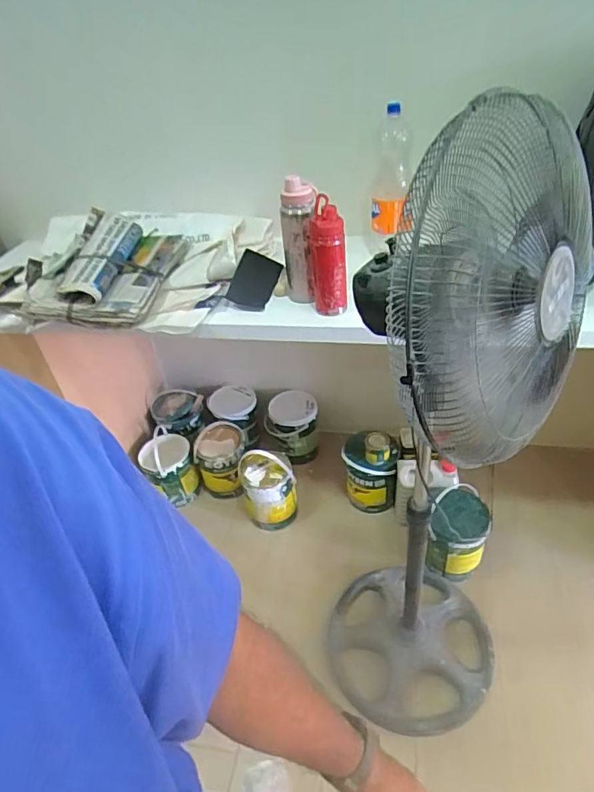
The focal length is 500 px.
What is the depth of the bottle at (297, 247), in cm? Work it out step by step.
Opposite edges: (298, 176), (295, 302)
Real span ≈ 27.5 cm
Span in the image = sqrt((298 - 295)^2 + (302 - 176)^2) = 126 px
Depth = focal length * real span / span in the image = 500 * 27.5 / 126 = 109.1 cm
